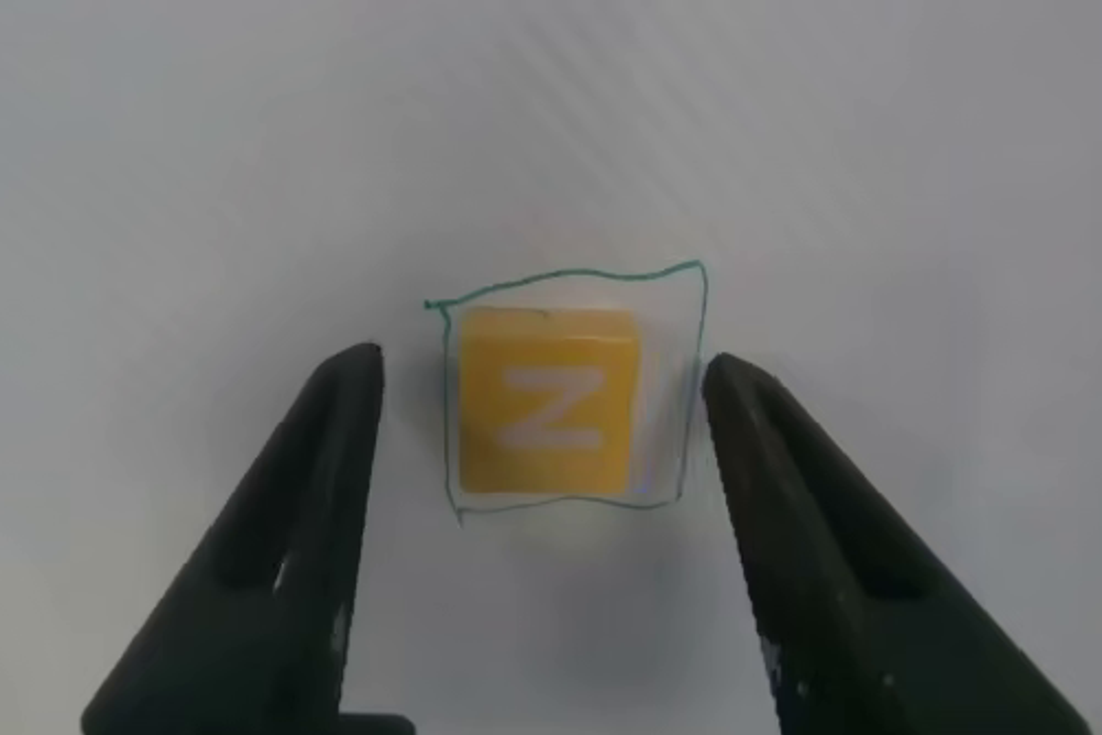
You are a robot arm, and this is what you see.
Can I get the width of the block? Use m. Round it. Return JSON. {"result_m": 0.03}
